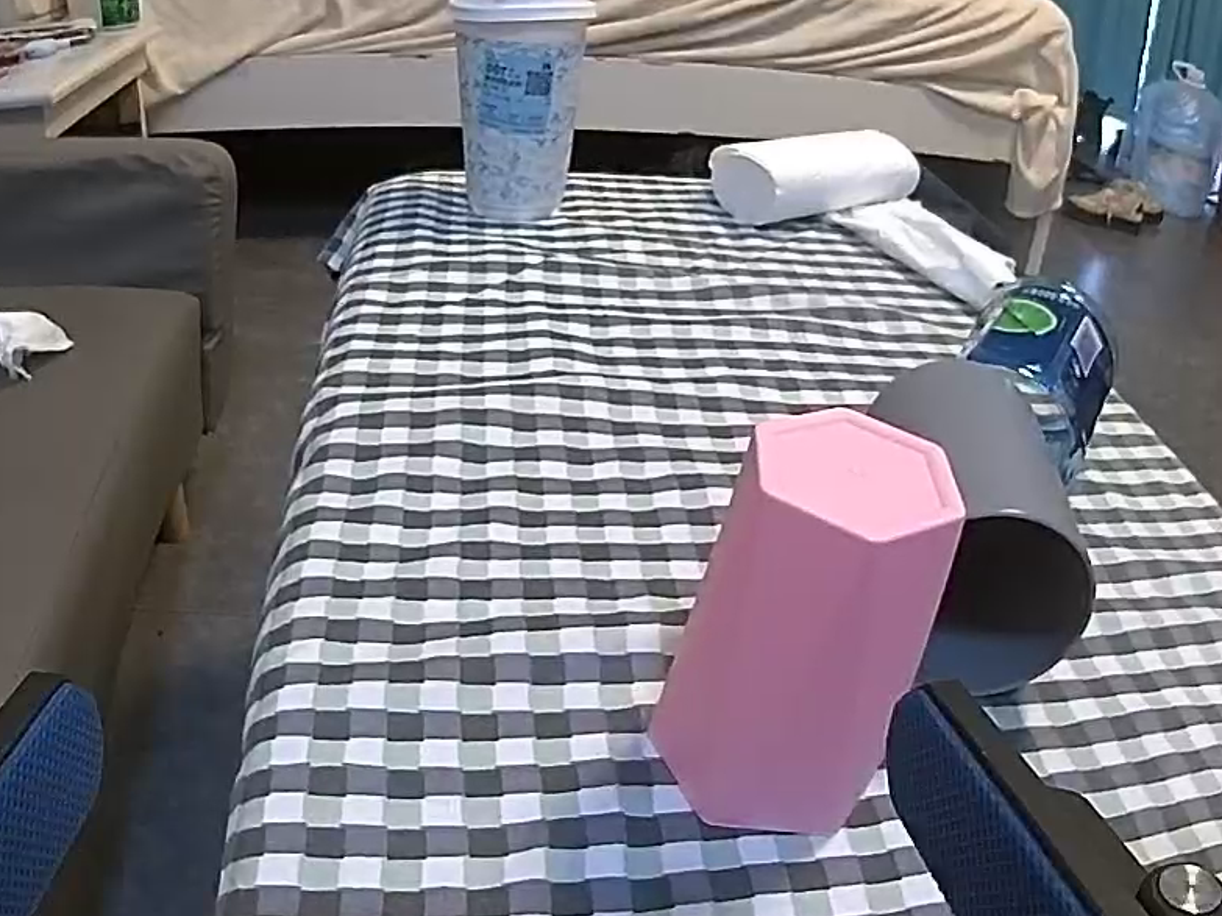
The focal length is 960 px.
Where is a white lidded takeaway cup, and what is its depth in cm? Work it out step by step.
Position in the image: (522, 102)
Edge pixels: (458, 87), (579, 77)
Span in pixels = √((579 - 458)² + (87 - 77)²) = 121 px
Actual span ≈ 7.1 cm
Depth = focal length × actual span / span in pixels = 960 × 7.1 / 121 = 56.3 cm
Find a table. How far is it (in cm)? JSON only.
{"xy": [529, 905], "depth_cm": 20.6}
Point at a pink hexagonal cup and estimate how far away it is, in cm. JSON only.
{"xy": [802, 624], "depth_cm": 19.5}
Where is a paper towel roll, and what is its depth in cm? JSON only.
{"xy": [818, 175], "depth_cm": 57.7}
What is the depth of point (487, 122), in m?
0.55
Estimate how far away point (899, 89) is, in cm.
162.7
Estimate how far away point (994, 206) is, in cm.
189.6
